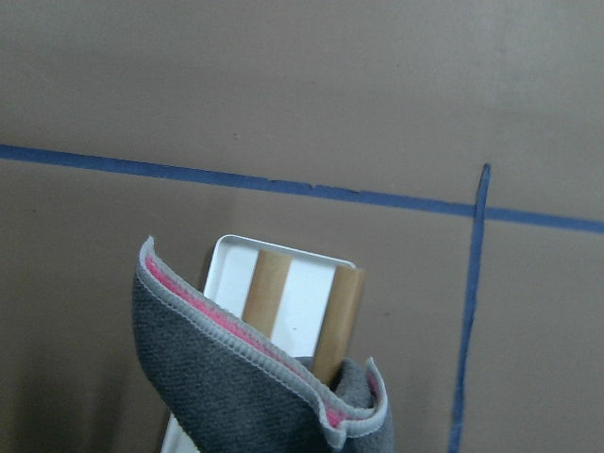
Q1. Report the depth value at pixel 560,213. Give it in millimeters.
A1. around 354 mm

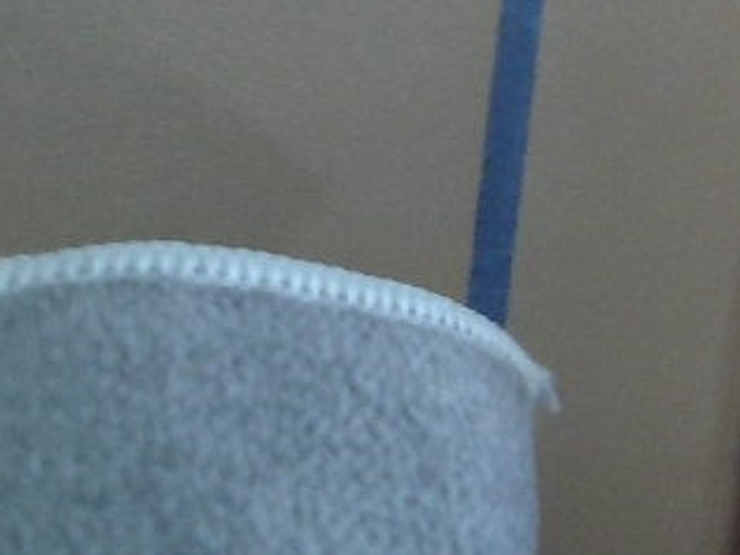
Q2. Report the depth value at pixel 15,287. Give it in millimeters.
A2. around 149 mm

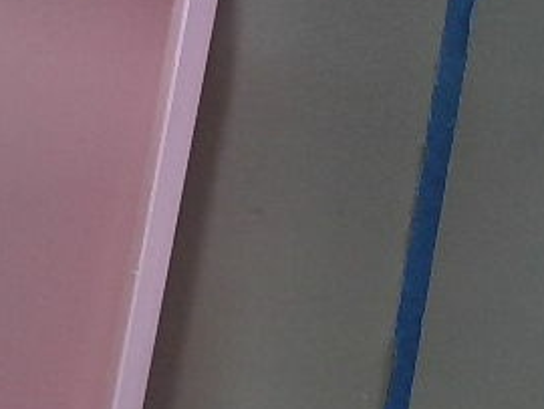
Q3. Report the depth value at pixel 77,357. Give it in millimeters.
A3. around 352 mm

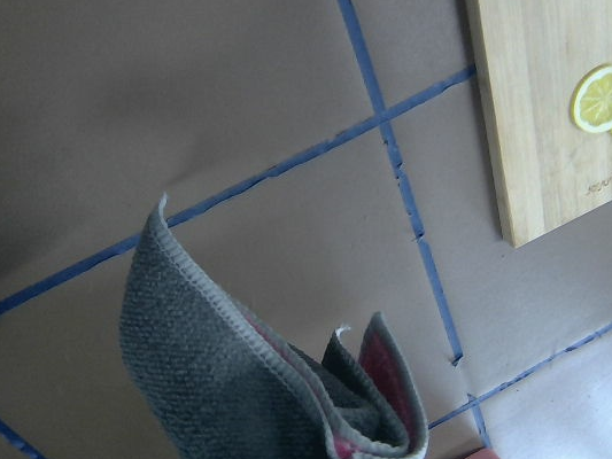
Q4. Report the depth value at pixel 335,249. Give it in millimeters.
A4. around 468 mm

